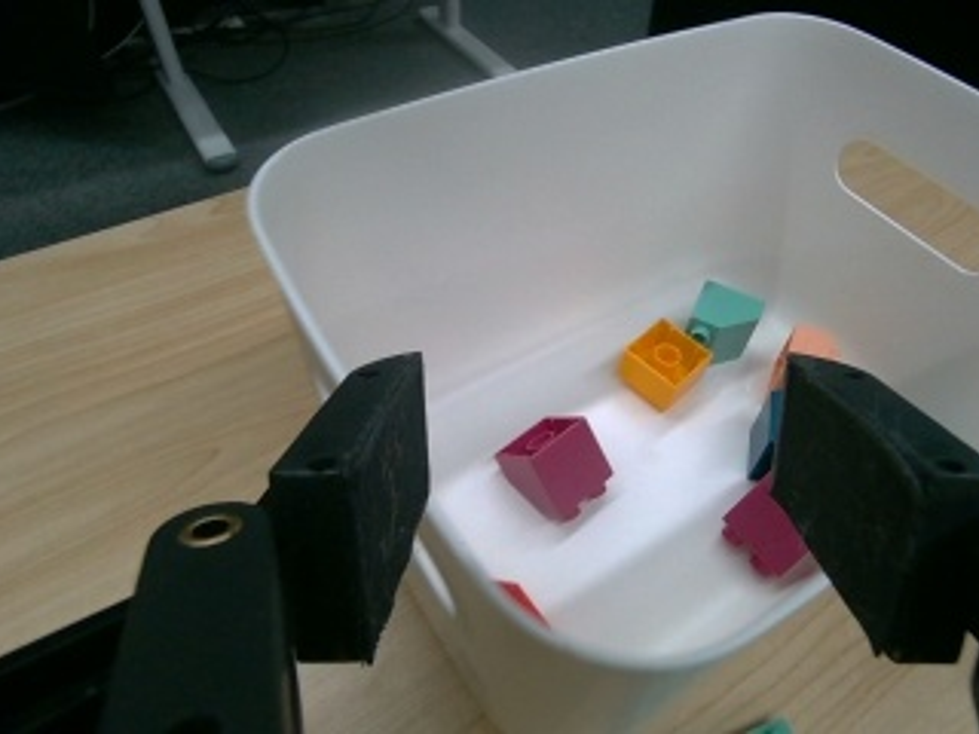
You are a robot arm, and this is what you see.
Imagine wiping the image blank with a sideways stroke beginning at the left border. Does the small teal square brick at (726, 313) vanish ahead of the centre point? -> no
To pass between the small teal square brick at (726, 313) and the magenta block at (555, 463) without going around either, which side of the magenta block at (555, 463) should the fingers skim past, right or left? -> right
